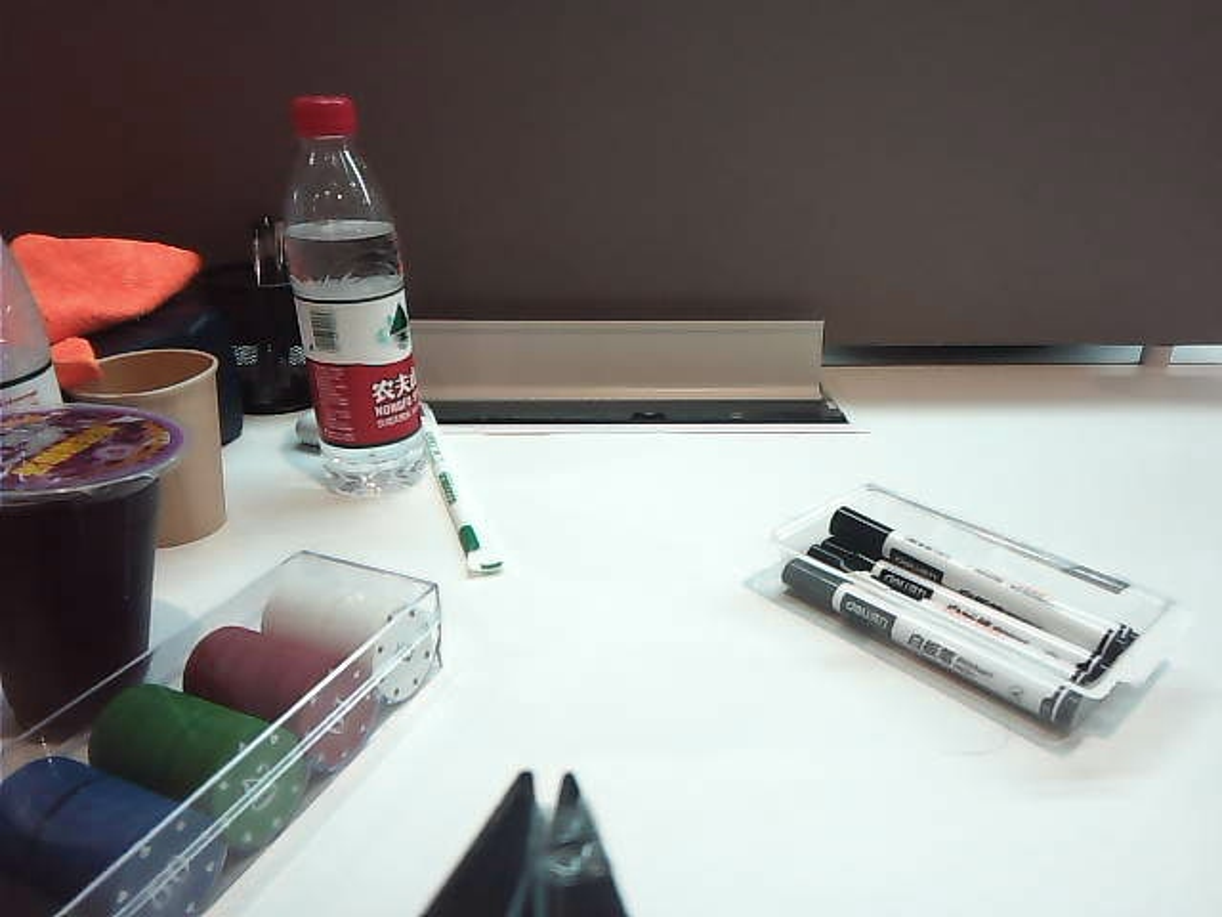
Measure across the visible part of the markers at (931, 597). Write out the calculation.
Physical size ≈ 13.4 cm
Opposite edges: (817, 545), (1096, 673)
Size in pixels = √((1096 − 817)² + (673 − 545)²) = 307 px
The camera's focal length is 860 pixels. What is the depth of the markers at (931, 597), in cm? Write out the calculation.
Distance = focal length × physical size ÷ size in pixels = 860 × 13.4 ÷ 307 = 37.5 cm
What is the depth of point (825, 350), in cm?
78.4
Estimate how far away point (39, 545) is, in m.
0.304
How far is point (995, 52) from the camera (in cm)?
64.8
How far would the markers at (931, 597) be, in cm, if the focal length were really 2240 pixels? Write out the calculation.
Distance = focal length × physical size ÷ size in pixels = 2240 × 13.4 ÷ 307 = 97.8 cm
